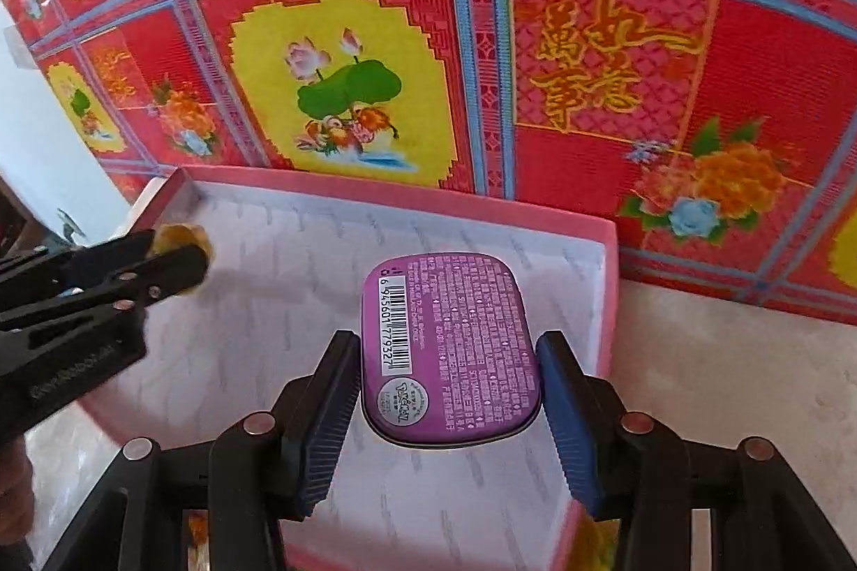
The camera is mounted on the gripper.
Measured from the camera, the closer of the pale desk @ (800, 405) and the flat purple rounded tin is the flat purple rounded tin.
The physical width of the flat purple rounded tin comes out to 5 cm.
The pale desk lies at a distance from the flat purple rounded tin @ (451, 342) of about 18 cm.
